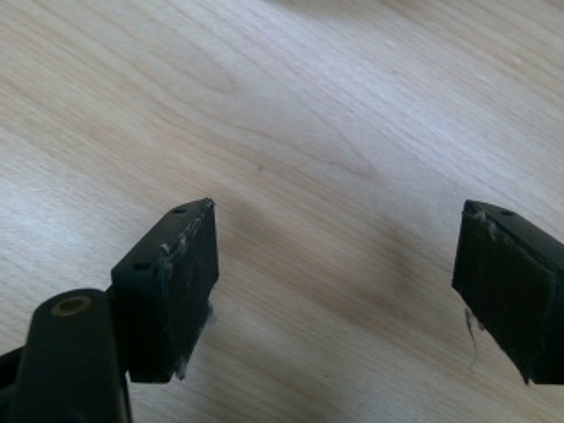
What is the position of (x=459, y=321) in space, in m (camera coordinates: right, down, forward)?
(0.054, 0.034, 0.114)

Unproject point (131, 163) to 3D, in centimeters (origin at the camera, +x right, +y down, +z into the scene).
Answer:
(-4.3, -1.4, 11.2)

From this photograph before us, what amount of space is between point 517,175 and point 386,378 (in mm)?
76

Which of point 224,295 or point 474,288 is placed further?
point 224,295

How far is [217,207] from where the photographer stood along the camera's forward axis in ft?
0.370

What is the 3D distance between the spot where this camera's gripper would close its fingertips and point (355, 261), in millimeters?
11

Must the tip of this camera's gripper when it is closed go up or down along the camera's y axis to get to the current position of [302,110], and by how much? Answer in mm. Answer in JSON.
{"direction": "up", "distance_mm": 37}

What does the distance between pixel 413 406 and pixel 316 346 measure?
0.114ft

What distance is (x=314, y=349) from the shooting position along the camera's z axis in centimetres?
11.2

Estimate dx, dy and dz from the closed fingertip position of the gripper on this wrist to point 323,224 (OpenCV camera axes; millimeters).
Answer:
(-4, -3, 2)

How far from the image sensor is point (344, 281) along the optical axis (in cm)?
11.3

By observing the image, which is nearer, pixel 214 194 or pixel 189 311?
pixel 189 311

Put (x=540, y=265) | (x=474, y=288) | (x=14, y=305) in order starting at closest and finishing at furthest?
(x=540, y=265) → (x=474, y=288) → (x=14, y=305)

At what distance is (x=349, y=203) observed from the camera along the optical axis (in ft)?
0.375

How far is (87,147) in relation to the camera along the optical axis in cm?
11.2

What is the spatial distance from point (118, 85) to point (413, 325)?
0.367 feet

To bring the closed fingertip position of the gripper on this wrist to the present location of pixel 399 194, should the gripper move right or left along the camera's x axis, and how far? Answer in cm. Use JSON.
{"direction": "right", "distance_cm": 2.0}

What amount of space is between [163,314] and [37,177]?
71mm

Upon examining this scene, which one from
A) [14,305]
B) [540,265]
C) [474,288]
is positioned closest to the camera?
[540,265]

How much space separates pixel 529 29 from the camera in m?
0.120

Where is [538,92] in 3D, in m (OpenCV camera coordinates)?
(0.084, -0.039, 0.119)

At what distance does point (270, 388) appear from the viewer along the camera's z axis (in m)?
0.111

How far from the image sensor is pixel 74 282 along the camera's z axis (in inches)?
4.33

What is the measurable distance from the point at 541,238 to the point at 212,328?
86 mm

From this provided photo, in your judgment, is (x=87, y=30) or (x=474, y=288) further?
(x=87, y=30)

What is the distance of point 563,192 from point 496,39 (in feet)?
0.178

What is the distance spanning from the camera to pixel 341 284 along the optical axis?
0.371 ft
